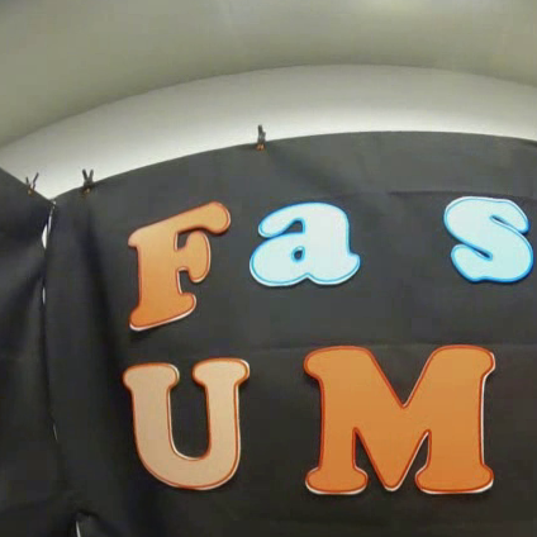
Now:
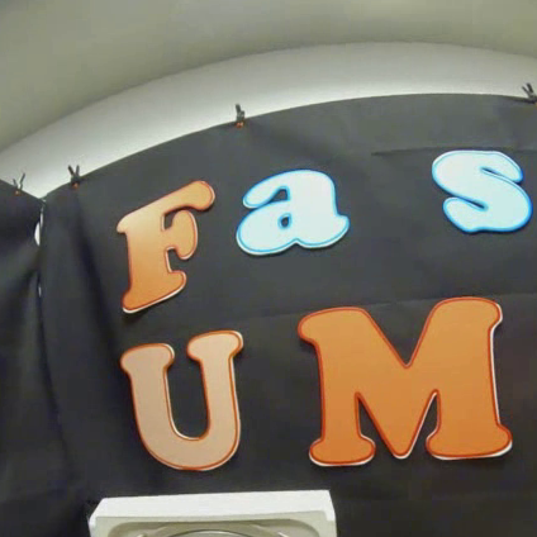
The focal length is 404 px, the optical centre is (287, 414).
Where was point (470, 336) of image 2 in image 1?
[464, 382]
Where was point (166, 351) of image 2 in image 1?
[171, 372]
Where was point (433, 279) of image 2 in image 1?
[435, 324]
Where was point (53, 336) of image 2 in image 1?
[55, 344]
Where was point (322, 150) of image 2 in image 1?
[340, 183]
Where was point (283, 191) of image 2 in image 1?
[298, 223]
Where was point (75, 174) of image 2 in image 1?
[88, 179]
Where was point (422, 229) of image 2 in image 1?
[429, 274]
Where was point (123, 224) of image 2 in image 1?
[135, 238]
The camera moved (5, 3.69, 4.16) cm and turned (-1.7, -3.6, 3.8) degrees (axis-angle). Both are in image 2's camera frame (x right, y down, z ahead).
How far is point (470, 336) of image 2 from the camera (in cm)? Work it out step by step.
Match in image 1: (464, 382)
Lens distortion: too large to triangulate
Depth by eye ≈ 61.6 cm
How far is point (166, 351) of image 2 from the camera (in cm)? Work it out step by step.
Match in image 1: (171, 372)
Lens distortion: too large to triangulate
Depth by eye ≈ 85.7 cm
